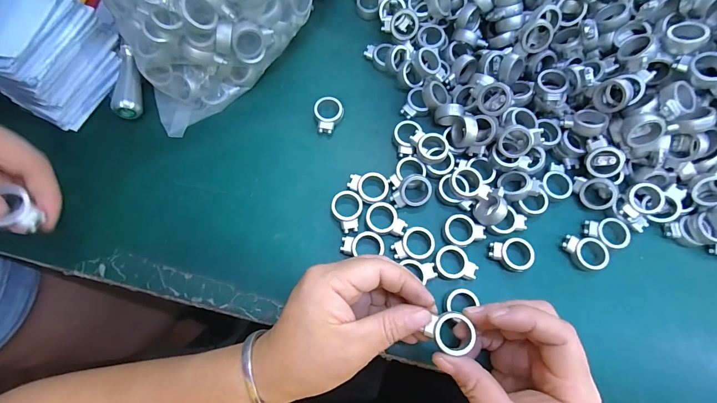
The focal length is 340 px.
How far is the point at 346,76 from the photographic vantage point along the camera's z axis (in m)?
0.323

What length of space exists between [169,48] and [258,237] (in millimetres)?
159

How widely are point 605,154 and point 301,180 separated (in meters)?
0.254

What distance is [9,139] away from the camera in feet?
0.661

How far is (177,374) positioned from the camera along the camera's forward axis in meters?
0.215

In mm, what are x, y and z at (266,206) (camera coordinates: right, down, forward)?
(-77, 4, 280)

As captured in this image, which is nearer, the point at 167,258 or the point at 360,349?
the point at 360,349

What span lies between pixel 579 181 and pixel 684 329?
0.454ft

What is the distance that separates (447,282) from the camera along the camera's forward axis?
270 millimetres

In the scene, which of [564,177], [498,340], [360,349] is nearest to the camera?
[360,349]

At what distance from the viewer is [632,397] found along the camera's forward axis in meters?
0.252

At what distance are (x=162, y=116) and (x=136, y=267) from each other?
0.131 metres

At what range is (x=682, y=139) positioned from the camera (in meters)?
0.267

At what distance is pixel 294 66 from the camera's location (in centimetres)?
32.0

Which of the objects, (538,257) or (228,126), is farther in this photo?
(228,126)

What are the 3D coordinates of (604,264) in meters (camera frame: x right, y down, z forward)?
(0.195, 0.050, 0.267)

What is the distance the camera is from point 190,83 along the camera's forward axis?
0.930 ft

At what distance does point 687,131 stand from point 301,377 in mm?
330

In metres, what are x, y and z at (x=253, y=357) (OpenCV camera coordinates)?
(-0.065, 0.096, 0.207)

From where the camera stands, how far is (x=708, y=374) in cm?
25.5

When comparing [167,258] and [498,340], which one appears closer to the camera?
[498,340]

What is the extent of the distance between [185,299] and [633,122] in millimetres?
373

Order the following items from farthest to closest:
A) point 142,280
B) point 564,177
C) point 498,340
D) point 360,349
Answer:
point 564,177
point 142,280
point 498,340
point 360,349
